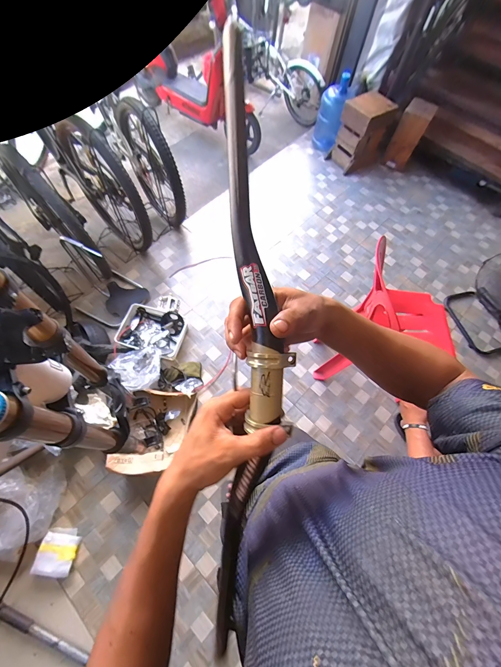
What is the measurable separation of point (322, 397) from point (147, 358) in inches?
36.24

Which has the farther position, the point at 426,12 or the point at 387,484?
the point at 426,12

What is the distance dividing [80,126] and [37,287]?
29.46 inches

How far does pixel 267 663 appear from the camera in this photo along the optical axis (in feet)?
0.64

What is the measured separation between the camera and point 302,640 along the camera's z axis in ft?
0.61

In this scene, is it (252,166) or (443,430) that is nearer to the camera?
(443,430)

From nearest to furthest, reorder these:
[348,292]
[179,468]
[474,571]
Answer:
1. [474,571]
2. [179,468]
3. [348,292]

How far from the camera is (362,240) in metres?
2.06

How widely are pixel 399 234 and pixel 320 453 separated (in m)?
2.05

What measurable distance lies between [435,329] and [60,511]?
178.2 centimetres

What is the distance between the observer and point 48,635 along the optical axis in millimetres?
987

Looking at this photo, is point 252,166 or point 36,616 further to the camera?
point 252,166

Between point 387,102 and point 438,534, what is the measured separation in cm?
284.0

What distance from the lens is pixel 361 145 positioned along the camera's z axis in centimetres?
227.1

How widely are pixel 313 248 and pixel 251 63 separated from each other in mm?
1445

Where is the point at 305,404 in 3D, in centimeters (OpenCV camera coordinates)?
(28.4, 37.3, 146.7)

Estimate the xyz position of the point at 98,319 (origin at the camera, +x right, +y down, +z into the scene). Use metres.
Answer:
(-0.865, -0.080, 1.586)

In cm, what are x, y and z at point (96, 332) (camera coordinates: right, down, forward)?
(-79.2, -0.5, 143.2)

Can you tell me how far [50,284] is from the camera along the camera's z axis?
1324 millimetres

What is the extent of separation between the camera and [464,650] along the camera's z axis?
134 mm

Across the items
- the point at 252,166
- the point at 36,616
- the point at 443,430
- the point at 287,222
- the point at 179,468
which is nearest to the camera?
the point at 179,468

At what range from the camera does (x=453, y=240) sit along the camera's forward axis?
2.15 metres

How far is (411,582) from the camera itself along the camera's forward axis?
0.559 feet
